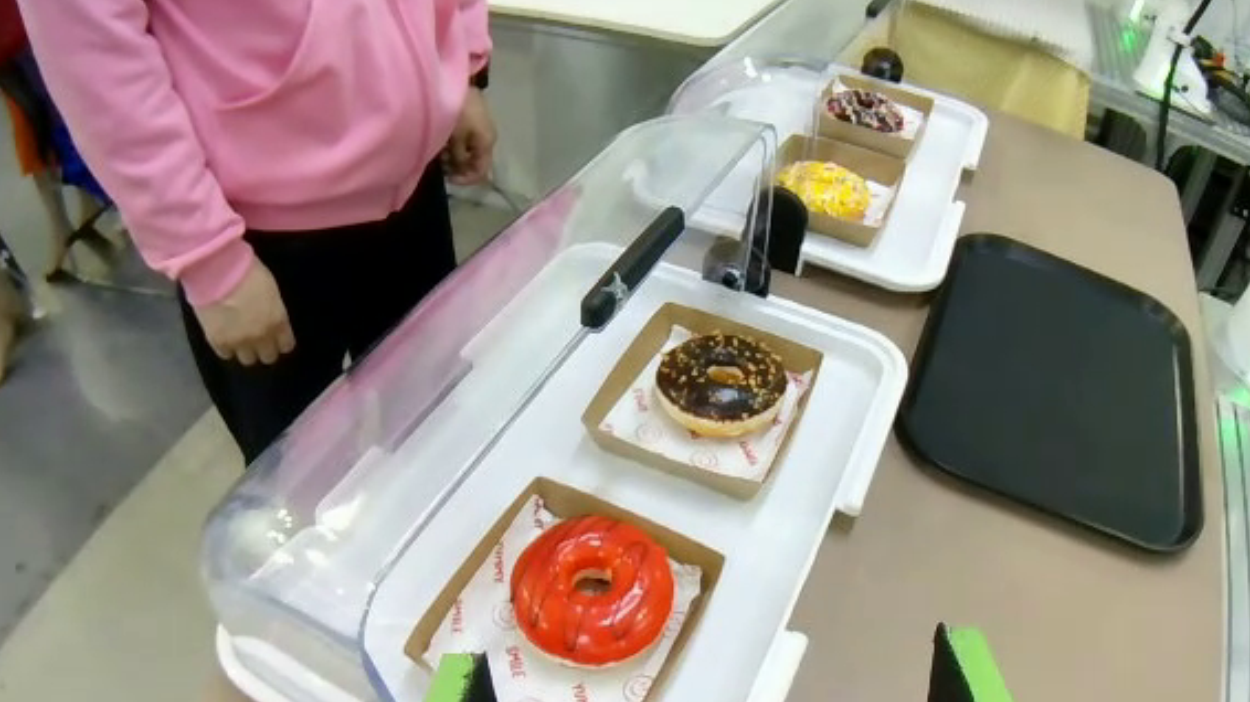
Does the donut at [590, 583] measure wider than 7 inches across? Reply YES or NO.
NO.
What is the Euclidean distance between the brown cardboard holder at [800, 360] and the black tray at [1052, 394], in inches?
Around 8.9 inches.
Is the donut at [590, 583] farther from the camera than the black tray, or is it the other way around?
The black tray.
